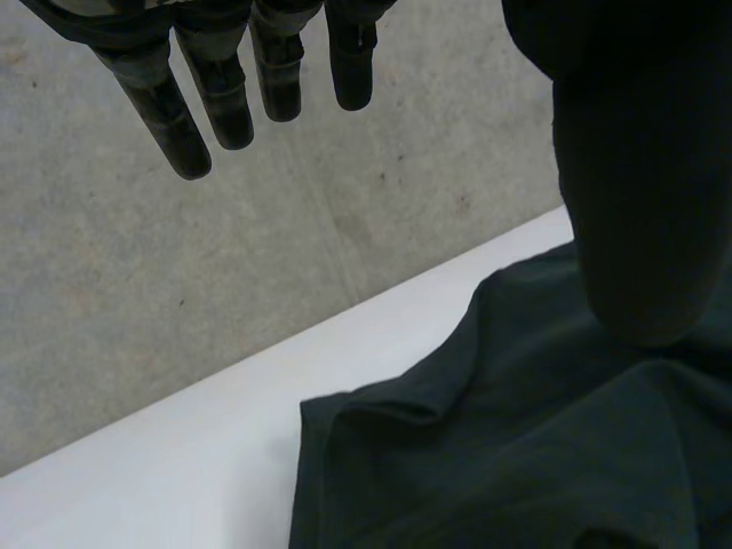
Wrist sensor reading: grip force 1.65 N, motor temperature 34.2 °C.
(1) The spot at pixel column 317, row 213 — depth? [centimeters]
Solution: 60.1 cm
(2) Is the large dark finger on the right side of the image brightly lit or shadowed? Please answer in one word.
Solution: Shadowed
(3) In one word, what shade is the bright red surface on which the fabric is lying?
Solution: White
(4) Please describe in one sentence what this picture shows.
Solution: The picture shows the dark fingers of a robotic hand above a dark piece of fabric lying on a white surface, with a speckled grey surface beyond its edge.
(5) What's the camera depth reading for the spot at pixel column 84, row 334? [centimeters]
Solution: 51.4 cm
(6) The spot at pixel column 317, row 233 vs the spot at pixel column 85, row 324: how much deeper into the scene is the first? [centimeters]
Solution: 9.2 cm
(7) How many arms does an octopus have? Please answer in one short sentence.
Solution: An octopus has eight arms.
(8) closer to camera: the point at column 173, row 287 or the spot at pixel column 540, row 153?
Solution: The point at column 173, row 287
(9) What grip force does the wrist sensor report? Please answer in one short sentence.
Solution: The reported grip force is 1.65 N.
